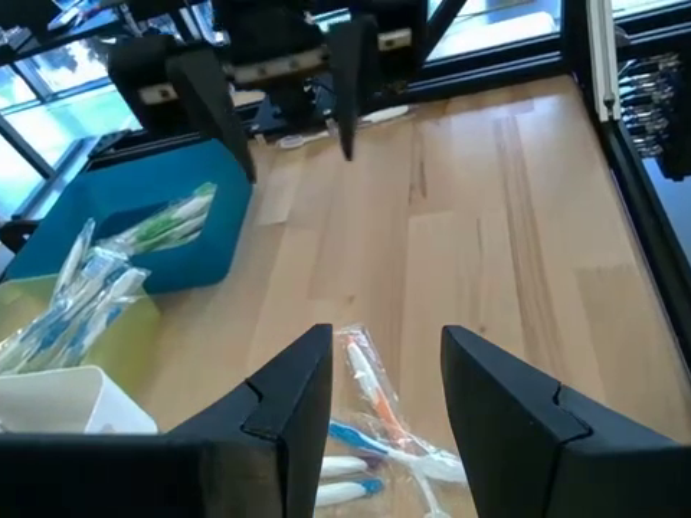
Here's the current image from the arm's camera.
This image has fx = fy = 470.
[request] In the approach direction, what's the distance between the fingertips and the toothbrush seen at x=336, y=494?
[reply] 0.144 m in the pointing direction.
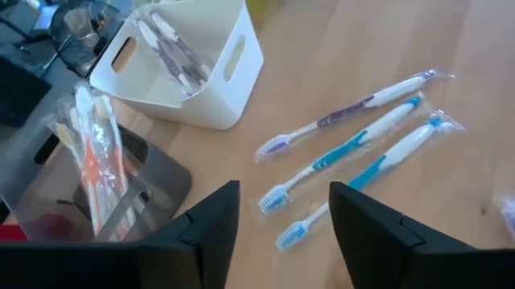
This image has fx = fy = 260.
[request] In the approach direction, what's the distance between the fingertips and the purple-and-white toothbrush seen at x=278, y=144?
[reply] 0.166 m in the pointing direction.
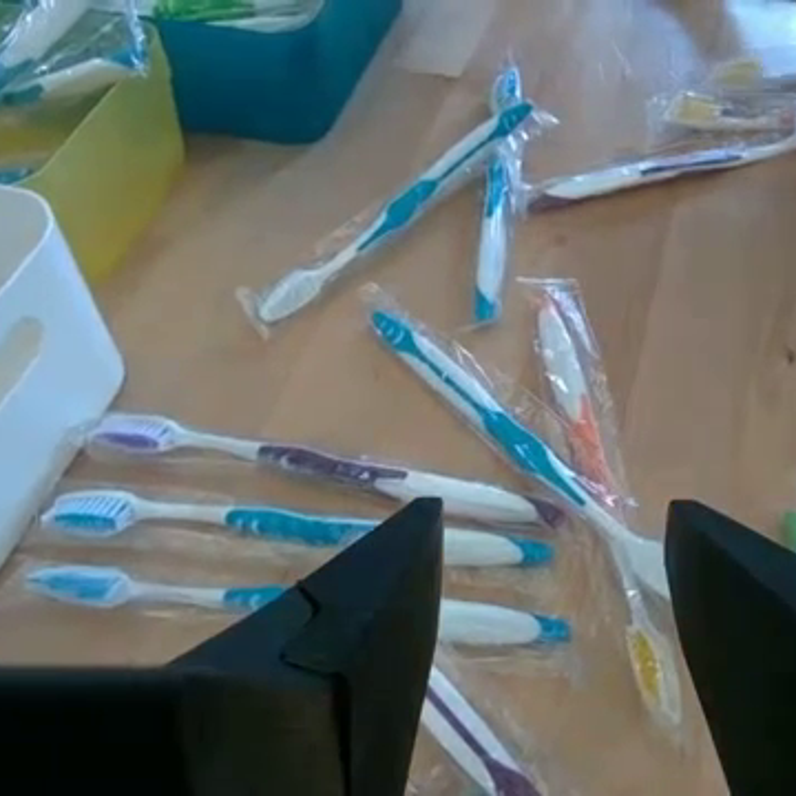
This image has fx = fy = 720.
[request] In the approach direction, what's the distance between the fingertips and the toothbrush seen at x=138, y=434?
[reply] 0.160 m in the pointing direction.
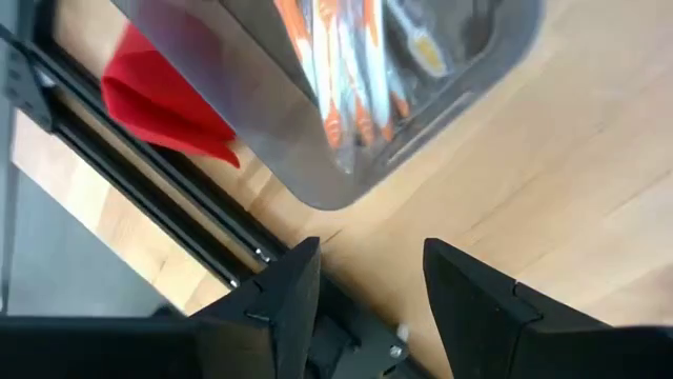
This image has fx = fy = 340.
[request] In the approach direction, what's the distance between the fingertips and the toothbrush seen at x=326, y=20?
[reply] 0.086 m in the pointing direction.
